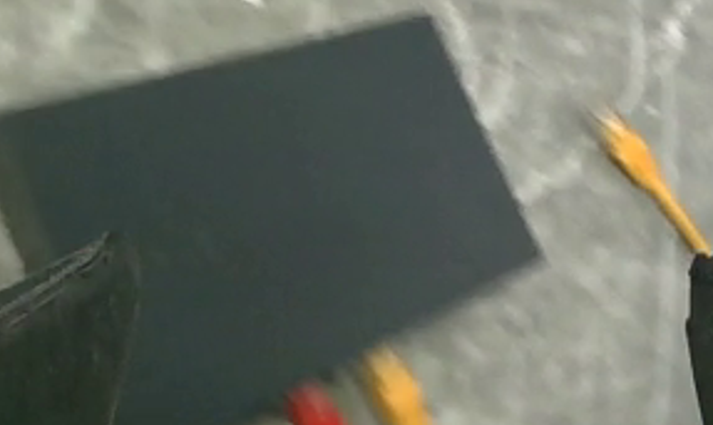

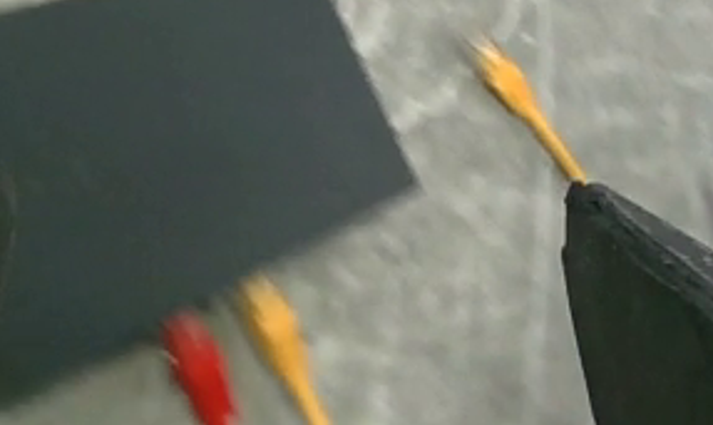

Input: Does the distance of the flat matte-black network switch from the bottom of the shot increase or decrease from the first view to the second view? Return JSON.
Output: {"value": "increase"}
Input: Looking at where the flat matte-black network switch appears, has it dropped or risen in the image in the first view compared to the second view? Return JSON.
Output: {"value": "dropped"}
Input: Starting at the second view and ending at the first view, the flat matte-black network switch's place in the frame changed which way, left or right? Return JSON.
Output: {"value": "right"}
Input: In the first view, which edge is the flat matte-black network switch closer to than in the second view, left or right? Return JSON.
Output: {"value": "right"}
